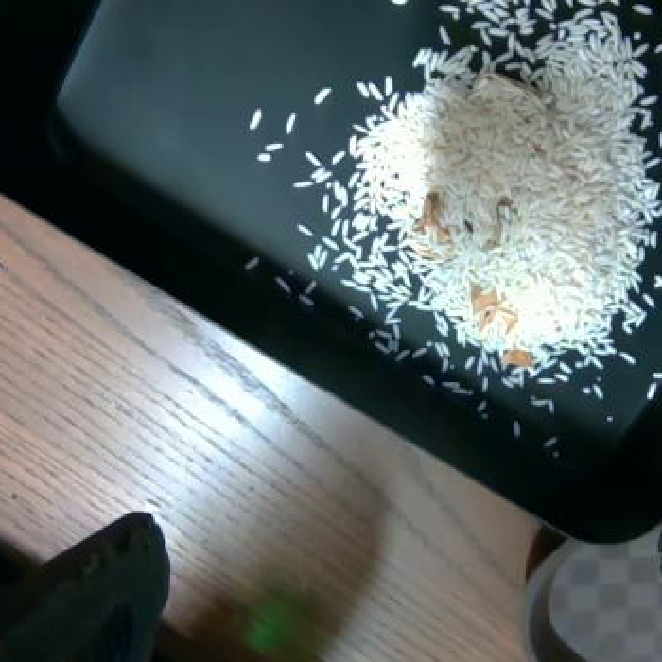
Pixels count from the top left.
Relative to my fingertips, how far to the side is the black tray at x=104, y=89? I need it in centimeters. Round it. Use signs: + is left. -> 11
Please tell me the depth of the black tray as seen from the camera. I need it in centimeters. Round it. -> 22
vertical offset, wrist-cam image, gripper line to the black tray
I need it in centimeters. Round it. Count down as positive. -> -5
